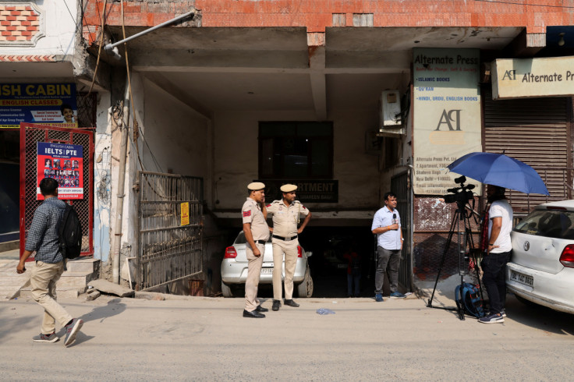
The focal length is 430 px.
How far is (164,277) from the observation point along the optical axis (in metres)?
8.43

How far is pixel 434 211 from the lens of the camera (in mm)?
7523

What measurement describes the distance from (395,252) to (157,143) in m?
5.43

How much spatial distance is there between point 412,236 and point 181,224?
461 cm

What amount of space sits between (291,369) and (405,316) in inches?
99.3

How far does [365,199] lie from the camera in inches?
489

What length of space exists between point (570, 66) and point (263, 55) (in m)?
5.17

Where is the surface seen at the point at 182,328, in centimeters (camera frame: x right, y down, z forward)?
(-128, 168, 529)

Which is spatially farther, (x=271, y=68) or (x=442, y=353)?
(x=271, y=68)

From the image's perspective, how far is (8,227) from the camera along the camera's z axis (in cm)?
1041

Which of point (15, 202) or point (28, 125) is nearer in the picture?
point (28, 125)

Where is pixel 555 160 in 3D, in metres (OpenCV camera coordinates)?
(4.79, -0.55, 7.72)

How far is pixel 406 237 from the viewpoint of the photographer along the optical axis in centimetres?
792

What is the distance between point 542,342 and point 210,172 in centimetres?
957

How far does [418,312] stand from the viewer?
20.3 ft

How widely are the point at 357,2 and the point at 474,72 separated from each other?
247 cm

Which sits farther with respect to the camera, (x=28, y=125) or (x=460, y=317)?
(x=28, y=125)

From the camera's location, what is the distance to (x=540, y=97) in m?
7.53

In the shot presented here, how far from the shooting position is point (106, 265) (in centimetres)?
772

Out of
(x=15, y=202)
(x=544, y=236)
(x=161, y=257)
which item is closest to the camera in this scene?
(x=544, y=236)

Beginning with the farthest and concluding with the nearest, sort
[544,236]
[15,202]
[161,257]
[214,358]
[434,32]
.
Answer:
1. [15,202]
2. [161,257]
3. [434,32]
4. [544,236]
5. [214,358]

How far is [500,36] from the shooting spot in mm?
7023

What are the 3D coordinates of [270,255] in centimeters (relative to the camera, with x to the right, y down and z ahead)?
(-30, 114, 767)
